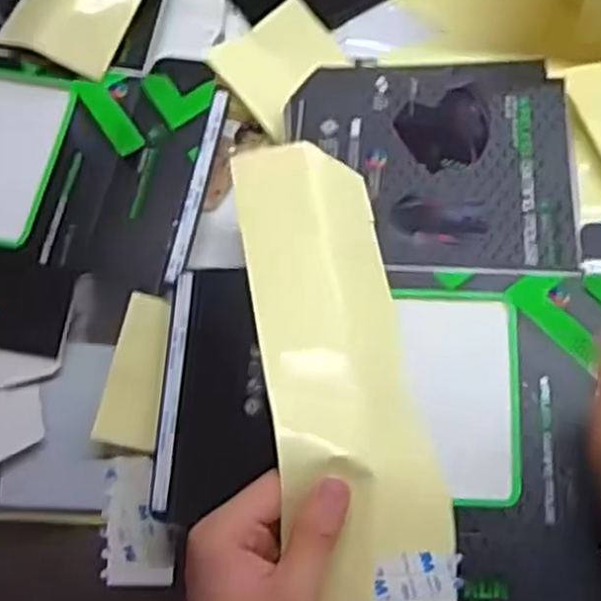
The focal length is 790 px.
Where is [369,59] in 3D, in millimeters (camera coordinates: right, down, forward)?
(52, -179, 593)

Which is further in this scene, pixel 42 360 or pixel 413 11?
pixel 413 11

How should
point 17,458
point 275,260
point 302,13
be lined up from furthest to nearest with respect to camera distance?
point 302,13 > point 17,458 > point 275,260

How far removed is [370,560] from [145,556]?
16.2 cm

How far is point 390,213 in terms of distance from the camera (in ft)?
1.635

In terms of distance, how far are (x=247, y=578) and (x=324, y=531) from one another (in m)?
0.042

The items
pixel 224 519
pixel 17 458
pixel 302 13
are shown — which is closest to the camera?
pixel 224 519

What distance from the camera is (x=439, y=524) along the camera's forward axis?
0.396 meters

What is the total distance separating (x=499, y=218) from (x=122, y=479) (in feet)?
0.937

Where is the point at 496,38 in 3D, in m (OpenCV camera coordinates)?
(0.150, -0.200, 0.600)

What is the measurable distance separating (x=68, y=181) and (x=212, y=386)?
0.182 m

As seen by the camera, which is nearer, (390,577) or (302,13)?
(390,577)

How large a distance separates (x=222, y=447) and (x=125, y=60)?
29.2 centimetres

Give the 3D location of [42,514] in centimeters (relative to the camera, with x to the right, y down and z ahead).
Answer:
(-15.9, 13.2, 49.9)

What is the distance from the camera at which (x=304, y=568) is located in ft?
1.189

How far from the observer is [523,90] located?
0.538 m

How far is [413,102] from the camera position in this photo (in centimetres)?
54.1

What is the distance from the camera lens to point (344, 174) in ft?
1.628

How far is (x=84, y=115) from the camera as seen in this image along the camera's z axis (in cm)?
56.6

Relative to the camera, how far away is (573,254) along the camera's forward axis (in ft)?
1.553

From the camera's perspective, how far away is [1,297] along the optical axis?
52.4 centimetres

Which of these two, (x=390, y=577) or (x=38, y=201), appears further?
(x=38, y=201)

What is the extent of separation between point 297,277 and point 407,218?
9.3 cm
